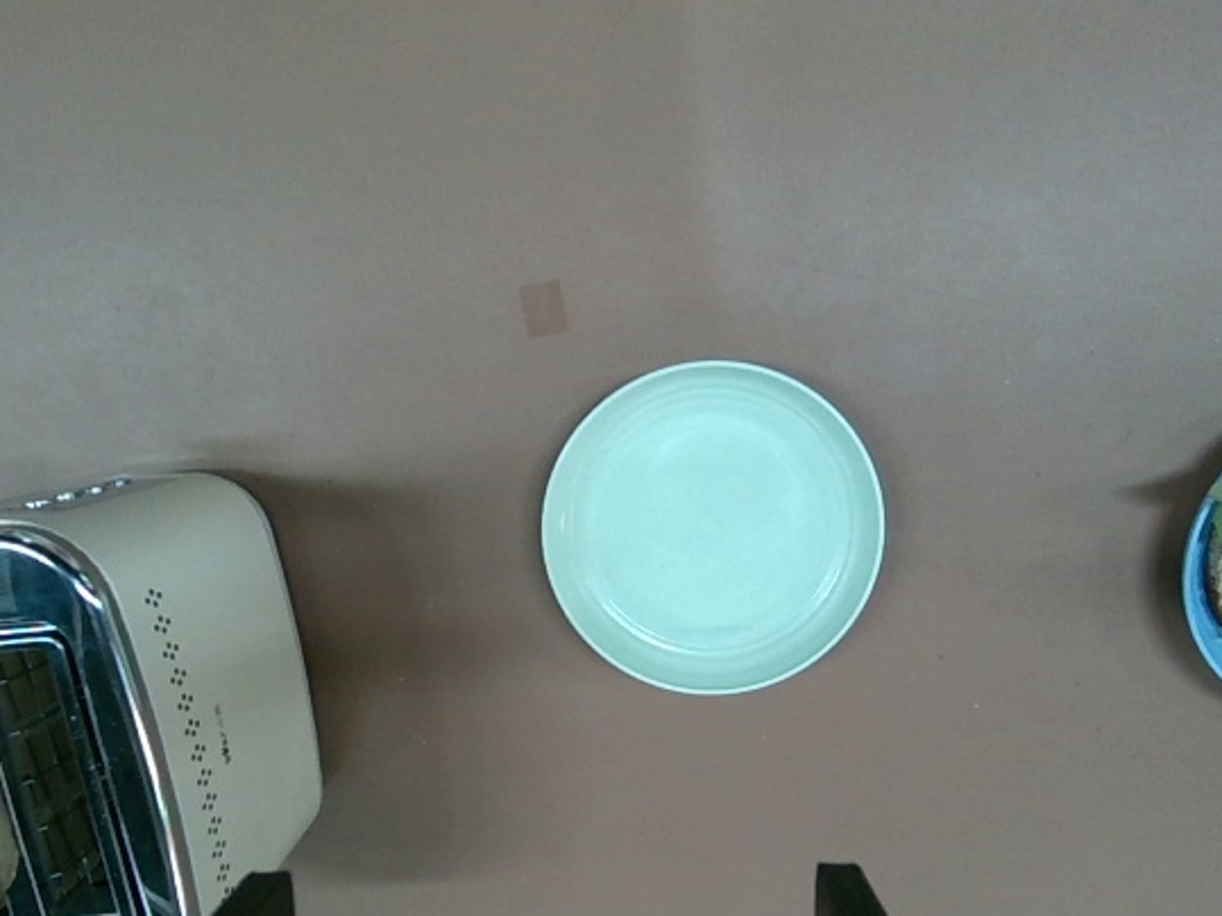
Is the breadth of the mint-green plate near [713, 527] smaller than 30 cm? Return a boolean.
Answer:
true
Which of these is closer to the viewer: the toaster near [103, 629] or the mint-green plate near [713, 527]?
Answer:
toaster
